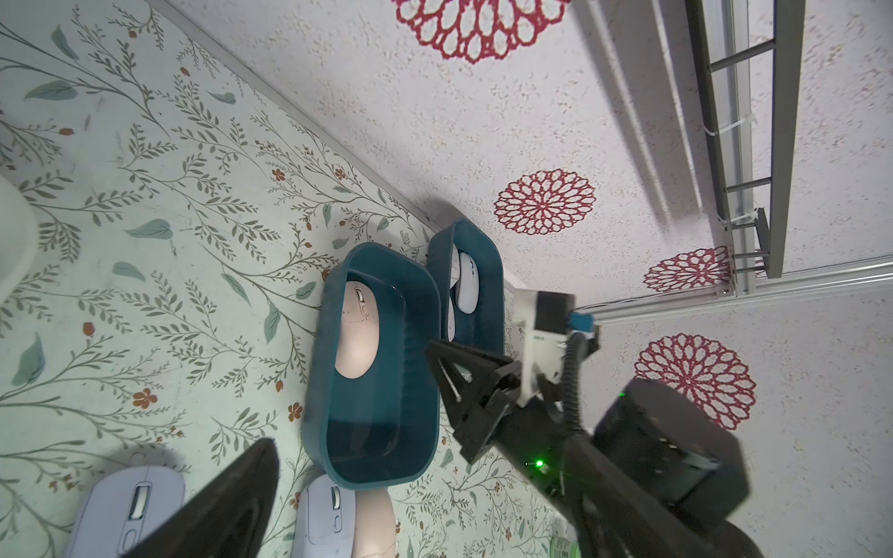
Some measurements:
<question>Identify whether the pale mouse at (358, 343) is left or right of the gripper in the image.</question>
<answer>Left, no doubt.</answer>
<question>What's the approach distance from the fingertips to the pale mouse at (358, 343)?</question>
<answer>I'd say 22.5 cm.</answer>
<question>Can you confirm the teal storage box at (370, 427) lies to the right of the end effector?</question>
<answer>No.</answer>
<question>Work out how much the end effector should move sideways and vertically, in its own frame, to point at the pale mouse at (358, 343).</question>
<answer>The sideways and vertical offset from the gripper's axis to the pale mouse at (358, 343) is 7.6 cm to the left and 13.9 cm down.</answer>
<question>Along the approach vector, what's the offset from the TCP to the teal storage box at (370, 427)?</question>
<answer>Looks like 21.0 cm.</answer>
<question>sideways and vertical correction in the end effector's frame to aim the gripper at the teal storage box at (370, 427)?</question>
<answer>Move 6.9 cm to the left and 25.0 cm down.</answer>
